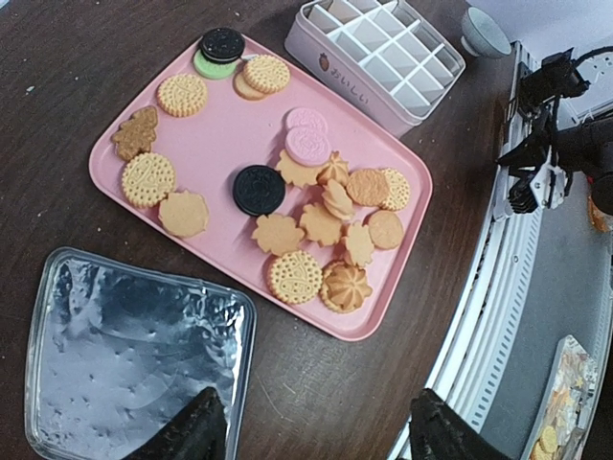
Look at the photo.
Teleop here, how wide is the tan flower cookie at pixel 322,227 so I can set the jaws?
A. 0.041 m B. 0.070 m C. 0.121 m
A
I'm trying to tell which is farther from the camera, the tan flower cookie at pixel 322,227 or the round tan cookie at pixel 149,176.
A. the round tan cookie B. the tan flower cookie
B
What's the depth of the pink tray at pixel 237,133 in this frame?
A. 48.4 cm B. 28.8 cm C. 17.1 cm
B
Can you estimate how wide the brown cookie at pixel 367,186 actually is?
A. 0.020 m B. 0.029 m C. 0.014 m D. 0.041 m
D
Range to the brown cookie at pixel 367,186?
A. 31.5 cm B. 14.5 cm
A
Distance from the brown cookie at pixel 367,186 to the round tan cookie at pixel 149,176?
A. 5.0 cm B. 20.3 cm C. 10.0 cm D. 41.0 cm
B
